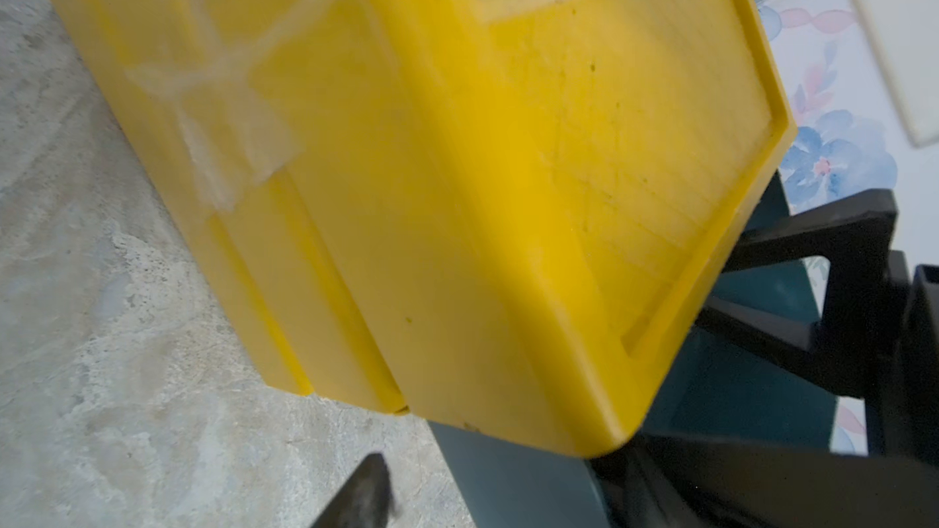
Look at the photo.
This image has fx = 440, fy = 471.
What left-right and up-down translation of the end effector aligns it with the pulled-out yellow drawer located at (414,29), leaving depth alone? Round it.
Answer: left 1 cm, up 8 cm
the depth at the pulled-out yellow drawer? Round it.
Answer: 6 cm
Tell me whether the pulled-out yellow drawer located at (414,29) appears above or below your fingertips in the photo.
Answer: above
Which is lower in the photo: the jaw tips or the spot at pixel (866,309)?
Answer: the jaw tips
